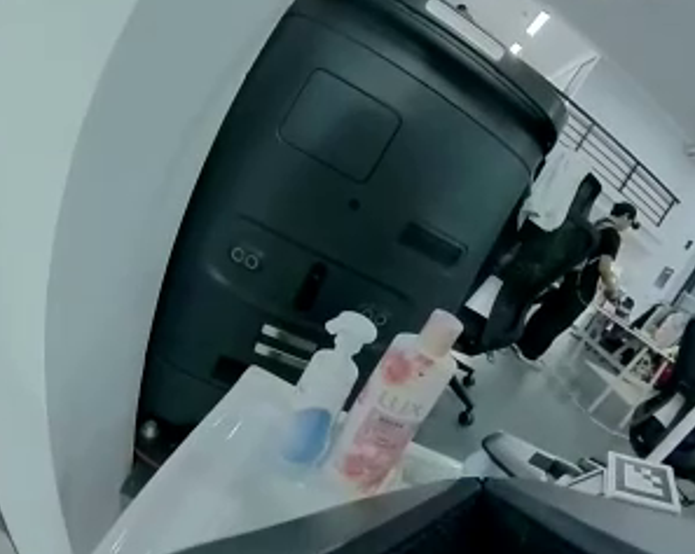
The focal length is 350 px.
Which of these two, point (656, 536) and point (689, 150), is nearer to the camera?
point (656, 536)

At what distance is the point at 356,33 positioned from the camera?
0.495 metres

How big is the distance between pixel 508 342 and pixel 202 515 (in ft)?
4.316

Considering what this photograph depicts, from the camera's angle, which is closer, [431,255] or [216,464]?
[216,464]

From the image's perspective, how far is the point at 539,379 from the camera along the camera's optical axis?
7.715 feet

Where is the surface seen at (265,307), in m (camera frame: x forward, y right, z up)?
(0.623, -0.138, -0.050)

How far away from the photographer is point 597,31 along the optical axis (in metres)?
4.237

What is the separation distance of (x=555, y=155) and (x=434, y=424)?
1142mm

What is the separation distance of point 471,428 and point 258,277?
4.112ft

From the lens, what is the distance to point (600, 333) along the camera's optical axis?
313.8cm

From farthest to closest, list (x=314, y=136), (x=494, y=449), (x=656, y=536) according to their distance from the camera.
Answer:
(x=314, y=136) → (x=494, y=449) → (x=656, y=536)

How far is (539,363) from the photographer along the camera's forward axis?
2656 mm

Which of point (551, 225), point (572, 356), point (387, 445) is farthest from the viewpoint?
point (572, 356)

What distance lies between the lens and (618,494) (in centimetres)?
18.6

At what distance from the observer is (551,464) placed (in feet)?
0.804

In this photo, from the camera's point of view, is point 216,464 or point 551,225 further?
point 551,225

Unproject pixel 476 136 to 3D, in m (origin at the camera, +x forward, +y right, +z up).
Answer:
(0.529, 0.193, 0.233)

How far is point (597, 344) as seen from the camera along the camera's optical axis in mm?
3013

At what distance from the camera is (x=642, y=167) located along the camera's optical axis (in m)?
4.836

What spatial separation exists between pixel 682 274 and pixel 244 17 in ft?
24.296

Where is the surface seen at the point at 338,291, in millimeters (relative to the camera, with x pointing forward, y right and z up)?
(611, -16, -23)

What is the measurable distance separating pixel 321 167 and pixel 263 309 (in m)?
0.251

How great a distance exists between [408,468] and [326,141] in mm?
466
